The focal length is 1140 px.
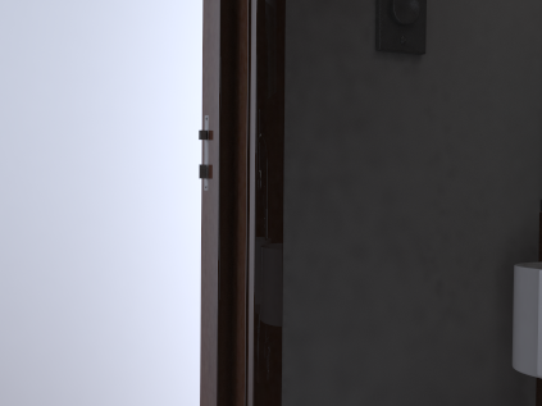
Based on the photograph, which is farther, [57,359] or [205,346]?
[57,359]

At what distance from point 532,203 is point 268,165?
0.62m

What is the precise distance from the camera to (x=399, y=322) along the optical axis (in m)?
2.15

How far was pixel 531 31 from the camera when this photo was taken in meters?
2.31

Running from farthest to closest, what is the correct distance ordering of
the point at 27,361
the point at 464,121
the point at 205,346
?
the point at 27,361 → the point at 464,121 → the point at 205,346

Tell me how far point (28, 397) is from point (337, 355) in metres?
1.62

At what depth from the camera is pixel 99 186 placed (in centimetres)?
353

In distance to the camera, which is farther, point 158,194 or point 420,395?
point 158,194

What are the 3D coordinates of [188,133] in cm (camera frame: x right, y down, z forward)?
(-26, -22, 368)

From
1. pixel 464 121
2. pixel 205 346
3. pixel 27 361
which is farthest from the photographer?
pixel 27 361

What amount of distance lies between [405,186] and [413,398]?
0.41 meters

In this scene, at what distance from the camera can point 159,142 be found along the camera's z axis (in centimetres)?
363

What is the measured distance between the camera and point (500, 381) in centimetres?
227

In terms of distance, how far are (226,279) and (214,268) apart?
0.10ft

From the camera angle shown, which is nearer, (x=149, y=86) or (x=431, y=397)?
(x=431, y=397)

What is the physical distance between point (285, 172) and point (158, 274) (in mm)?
1677

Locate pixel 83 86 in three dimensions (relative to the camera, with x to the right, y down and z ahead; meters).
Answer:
(-0.57, -0.36, 3.50)

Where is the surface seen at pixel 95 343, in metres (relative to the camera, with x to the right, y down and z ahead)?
(-0.55, 0.44, 3.52)

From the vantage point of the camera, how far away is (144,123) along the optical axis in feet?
11.8

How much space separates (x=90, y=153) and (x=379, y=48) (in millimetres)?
1602

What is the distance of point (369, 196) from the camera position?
2111mm

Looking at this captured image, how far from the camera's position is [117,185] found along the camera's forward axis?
11.7 feet

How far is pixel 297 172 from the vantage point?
2034mm
